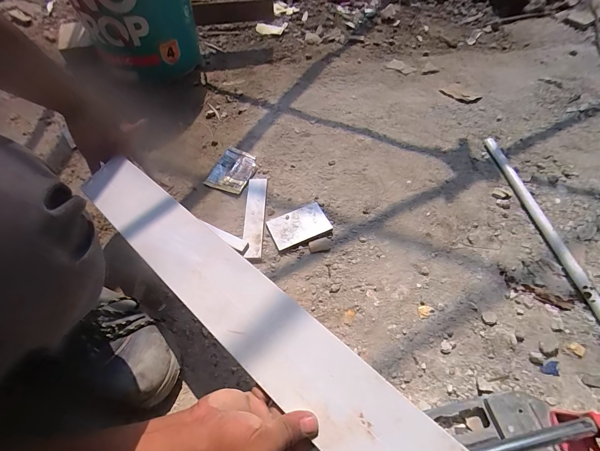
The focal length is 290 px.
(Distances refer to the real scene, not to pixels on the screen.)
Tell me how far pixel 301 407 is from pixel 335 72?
0.886m

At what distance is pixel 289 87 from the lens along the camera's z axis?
849 mm

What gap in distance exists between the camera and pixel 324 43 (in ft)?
3.475

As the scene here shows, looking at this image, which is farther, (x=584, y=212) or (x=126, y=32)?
(x=126, y=32)

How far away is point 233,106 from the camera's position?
79.4 centimetres

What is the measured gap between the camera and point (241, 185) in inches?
24.92

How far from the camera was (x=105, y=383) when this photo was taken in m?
0.368

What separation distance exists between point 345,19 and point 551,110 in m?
0.790

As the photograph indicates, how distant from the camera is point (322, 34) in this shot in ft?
3.539

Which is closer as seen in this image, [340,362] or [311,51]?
[340,362]

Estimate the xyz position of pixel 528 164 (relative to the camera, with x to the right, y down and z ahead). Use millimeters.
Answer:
(503, -134, 648)

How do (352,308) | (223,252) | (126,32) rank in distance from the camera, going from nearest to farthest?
(223,252) → (352,308) → (126,32)

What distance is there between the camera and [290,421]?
248 millimetres

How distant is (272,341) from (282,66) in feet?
2.910

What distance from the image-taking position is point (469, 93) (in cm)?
79.6

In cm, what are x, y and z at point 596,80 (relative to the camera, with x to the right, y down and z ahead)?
(84.2, -41.0, 83.2)

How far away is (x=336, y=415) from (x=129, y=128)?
1.626ft

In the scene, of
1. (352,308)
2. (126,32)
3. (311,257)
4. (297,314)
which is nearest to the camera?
(297,314)

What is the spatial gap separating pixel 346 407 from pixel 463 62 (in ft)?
3.363

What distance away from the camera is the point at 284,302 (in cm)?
30.8

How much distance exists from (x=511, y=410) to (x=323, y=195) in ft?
1.454

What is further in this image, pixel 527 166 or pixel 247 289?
pixel 527 166

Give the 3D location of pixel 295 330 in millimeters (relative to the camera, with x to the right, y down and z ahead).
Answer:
(-4, 105, 294)
